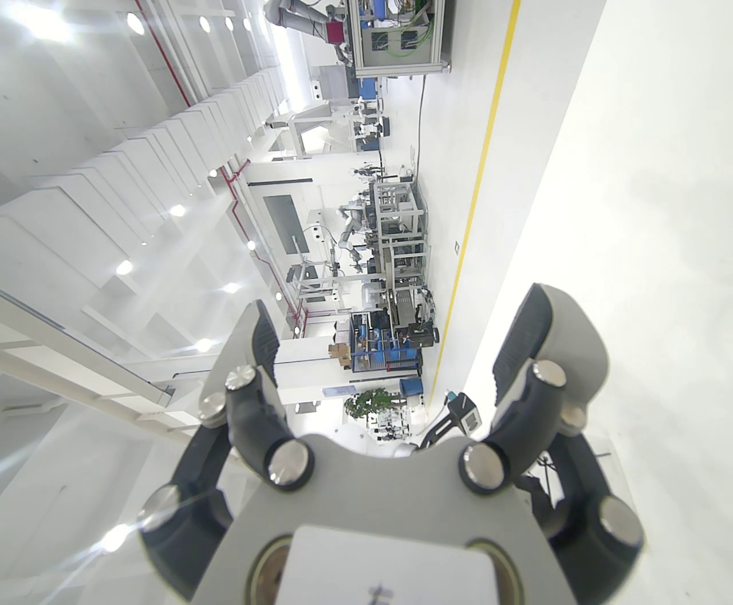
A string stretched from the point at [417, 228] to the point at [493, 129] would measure 8.1 ft.
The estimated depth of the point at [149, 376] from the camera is 11.1 ft.
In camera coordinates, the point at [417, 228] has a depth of 14.1 ft.
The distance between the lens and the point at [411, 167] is 16.3 ft.
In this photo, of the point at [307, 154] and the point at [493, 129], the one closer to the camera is the point at [493, 129].
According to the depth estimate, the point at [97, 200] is 7.9 ft from the camera.
